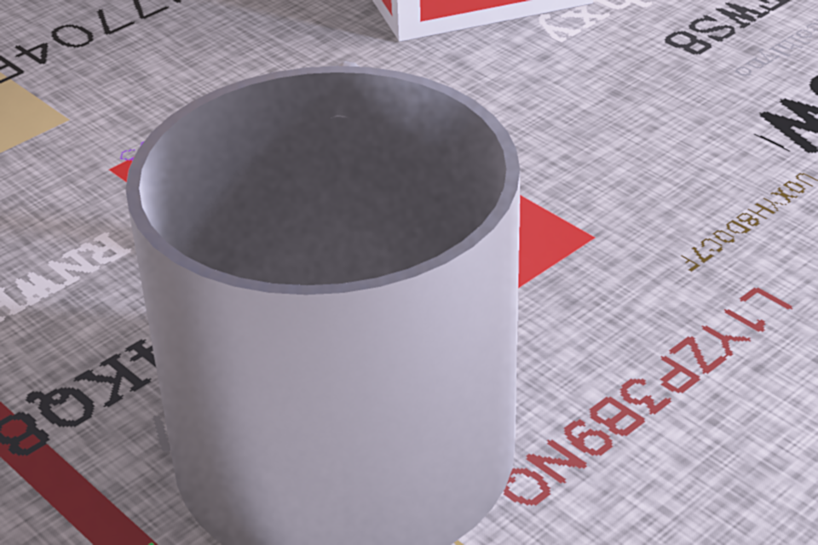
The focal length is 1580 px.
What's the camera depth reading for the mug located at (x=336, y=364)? Approximately 0.330 m
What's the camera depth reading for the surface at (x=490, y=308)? Approximately 0.345 m
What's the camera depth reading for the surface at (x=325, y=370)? Approximately 0.330 m
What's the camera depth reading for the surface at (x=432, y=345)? Approximately 0.335 m
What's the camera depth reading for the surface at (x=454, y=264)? Approximately 0.326 m
